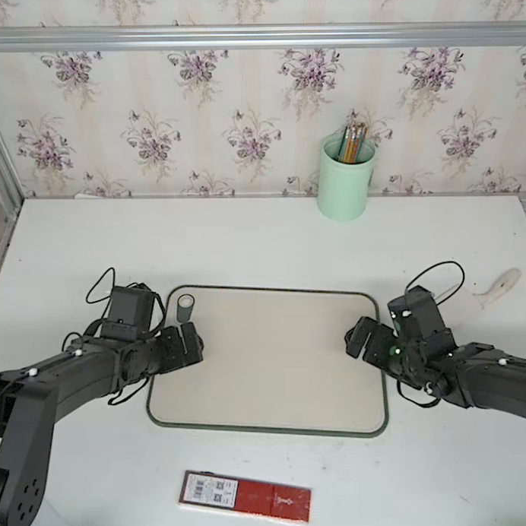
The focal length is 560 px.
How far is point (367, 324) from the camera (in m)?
0.87
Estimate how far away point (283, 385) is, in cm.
93.1
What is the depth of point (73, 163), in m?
1.20
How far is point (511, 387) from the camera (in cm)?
59.4
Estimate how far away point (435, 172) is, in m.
1.24
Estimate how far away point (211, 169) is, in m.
1.22
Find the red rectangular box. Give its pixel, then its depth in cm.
(271, 499), 81.2 cm
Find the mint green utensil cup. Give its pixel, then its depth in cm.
(343, 187), 114.0 cm
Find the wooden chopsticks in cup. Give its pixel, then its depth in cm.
(353, 136), 110.7 cm
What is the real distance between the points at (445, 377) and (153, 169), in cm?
78.4
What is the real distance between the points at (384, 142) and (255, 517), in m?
0.77
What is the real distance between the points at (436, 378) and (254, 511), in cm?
33.8
